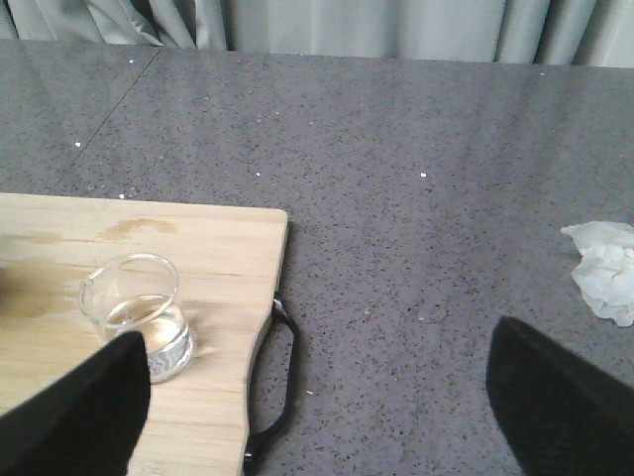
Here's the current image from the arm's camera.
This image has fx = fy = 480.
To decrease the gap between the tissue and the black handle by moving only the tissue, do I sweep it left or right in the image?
left
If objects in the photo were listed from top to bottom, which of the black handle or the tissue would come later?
the black handle
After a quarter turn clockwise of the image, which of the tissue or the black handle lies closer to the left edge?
the black handle
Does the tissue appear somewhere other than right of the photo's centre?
no
